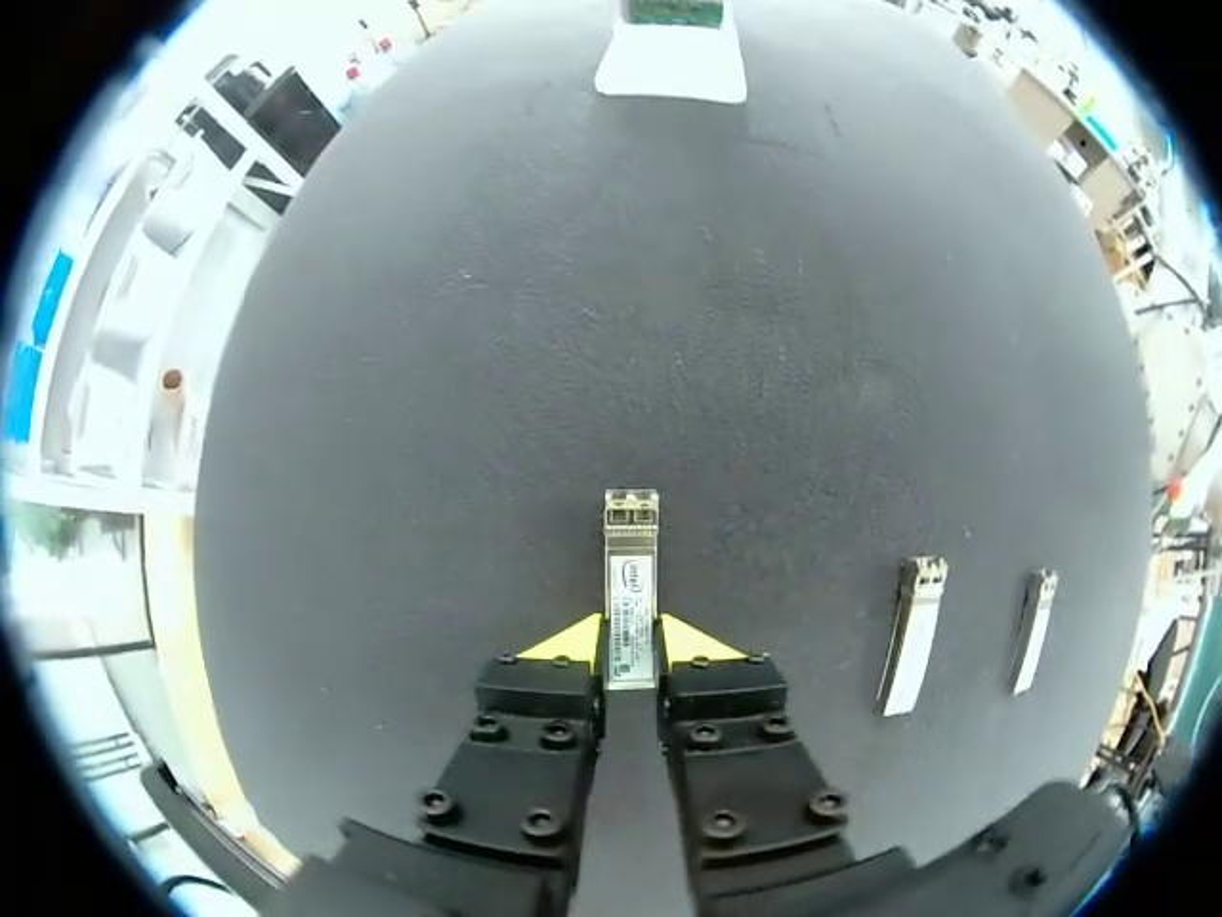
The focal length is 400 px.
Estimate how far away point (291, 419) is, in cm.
12.9
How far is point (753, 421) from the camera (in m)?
0.117
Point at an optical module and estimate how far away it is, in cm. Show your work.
Location: (631, 595)
Opposite edges: (606, 590), (655, 590)
Size in the image = 655 - 606 = 49 px
True size ≈ 1.4 cm
Depth = focal length * true size / size in the image = 400 * 1.4 / 49 = 11.4 cm
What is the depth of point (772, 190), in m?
0.129
